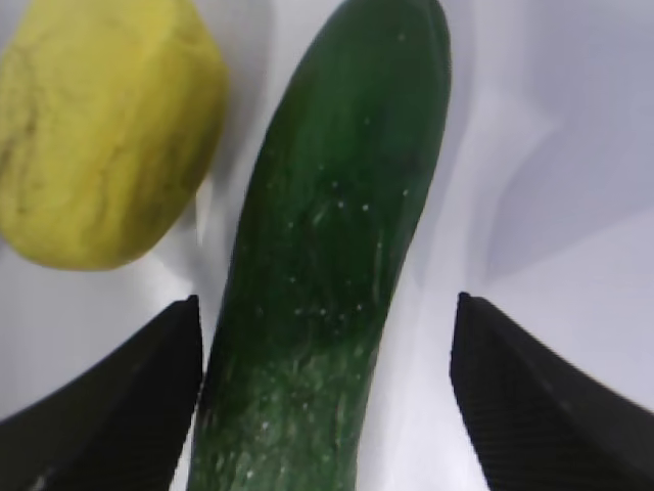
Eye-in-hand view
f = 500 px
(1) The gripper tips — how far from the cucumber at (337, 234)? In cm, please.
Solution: 3.0 cm
